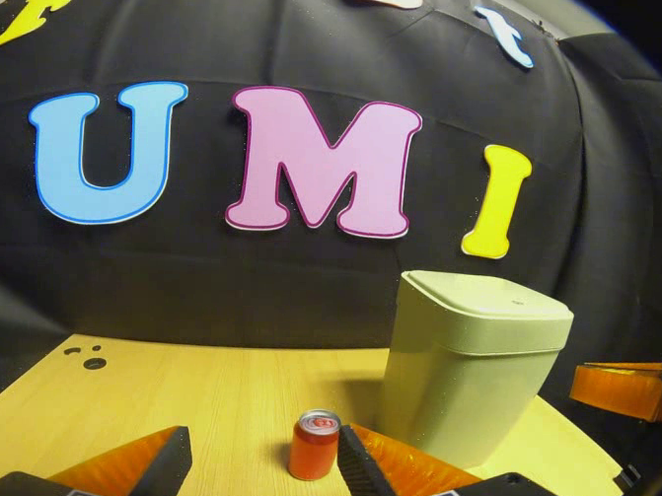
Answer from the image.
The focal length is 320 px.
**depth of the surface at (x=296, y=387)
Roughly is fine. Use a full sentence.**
The distance between the lens and the surface at (x=296, y=387) is 0.55 m.

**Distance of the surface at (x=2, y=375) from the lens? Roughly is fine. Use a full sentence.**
The depth at the surface at (x=2, y=375) is 0.39 m.

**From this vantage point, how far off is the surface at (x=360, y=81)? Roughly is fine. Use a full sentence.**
In camera coordinates, the surface at (x=360, y=81) has a depth of 0.54 m.

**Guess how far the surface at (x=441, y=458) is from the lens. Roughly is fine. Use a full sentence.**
The surface at (x=441, y=458) lies at roughly 0.31 m from the camera.

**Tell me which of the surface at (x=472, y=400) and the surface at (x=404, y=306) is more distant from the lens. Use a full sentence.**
Comparing the surface at (x=472, y=400) with the surface at (x=404, y=306), the object at greater depth is the surface at (x=404, y=306).

